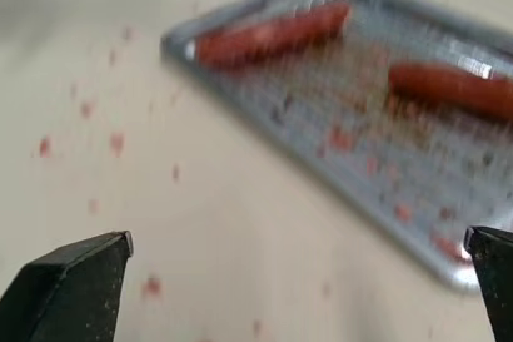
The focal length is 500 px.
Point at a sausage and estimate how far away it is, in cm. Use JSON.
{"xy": [502, 98], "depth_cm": 23.5}
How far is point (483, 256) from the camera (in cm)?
10.0
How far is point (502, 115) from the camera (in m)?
0.239
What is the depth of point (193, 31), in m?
0.323
